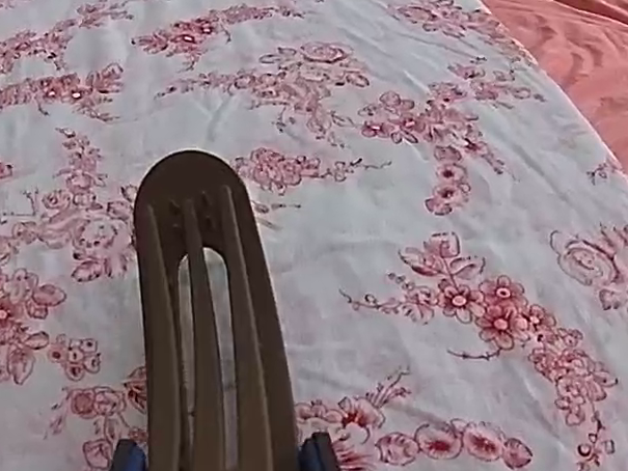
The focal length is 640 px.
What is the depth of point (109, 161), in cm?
20.3
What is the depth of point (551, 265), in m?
0.156
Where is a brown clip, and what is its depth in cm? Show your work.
Position in the image: (215, 377)
Endpoints: (147, 383), (287, 371)
Apparent span = sqrt((287 - 147)**2 + (383 - 371)**2) = 141 px
Physical span ~ 2.8 cm
Depth = focal length * physical span / apparent span = 640 * 2.8 / 141 = 12.7 cm
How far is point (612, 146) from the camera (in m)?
0.544
